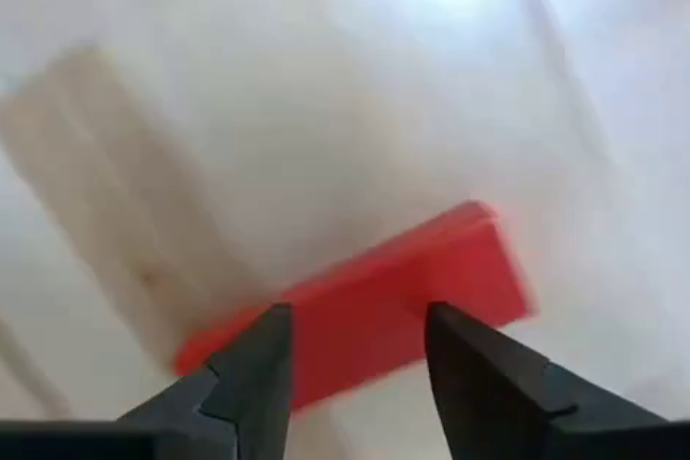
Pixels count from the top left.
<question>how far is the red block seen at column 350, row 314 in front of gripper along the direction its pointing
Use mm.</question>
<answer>7</answer>
